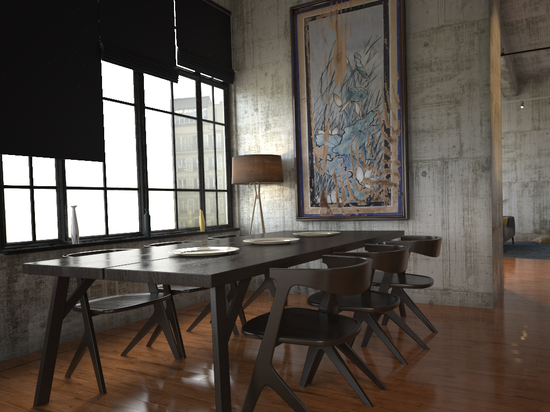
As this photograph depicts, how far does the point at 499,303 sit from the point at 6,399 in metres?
5.48

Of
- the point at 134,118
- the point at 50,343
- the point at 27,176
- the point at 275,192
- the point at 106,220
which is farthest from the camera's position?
the point at 275,192

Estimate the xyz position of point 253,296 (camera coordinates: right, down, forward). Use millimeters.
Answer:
(-267, 951, 5981)

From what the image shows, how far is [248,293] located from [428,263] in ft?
8.98

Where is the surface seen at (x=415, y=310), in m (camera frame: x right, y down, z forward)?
(1.46, 0.93, 4.95)

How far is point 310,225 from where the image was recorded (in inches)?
276

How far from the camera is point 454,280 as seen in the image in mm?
6031

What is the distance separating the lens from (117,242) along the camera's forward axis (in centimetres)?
543

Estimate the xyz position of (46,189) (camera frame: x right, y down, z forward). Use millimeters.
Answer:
(-2320, -322, 4833)

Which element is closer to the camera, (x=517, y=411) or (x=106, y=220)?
(x=517, y=411)

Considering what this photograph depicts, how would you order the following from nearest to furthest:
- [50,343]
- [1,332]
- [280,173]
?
[50,343] < [1,332] < [280,173]

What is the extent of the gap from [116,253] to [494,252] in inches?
180

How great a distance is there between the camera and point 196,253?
3553 millimetres

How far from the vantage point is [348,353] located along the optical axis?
11.4 ft

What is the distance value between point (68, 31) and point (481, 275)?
5.47m

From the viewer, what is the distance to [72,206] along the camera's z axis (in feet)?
16.3

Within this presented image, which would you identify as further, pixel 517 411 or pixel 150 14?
pixel 150 14

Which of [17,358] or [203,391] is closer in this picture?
[203,391]

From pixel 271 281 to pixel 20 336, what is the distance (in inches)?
109

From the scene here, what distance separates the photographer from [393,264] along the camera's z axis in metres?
3.43

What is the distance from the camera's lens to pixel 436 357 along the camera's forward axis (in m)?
4.08

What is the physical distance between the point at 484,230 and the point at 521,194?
11.2m

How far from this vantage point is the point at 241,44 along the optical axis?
7.47 metres
